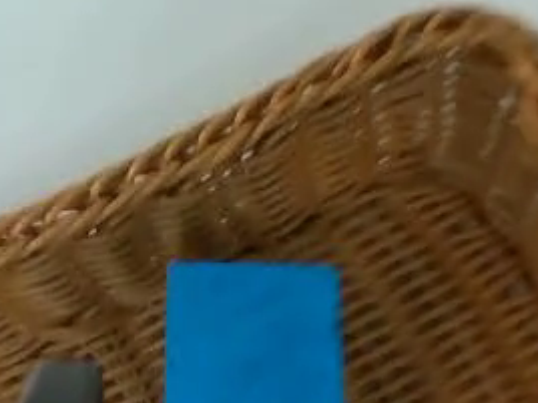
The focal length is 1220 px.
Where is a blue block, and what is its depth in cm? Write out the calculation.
Location: (251, 327)
Edge pixels: (165, 360), (342, 360)
Span in the image = 342 - 165 = 177 px
True span ~ 4.8 cm
Depth = focal length * true span / span in the image = 1220 * 4.8 / 177 = 33.1 cm
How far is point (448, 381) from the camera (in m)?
0.38
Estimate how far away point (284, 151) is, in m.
0.38
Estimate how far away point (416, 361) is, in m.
0.39
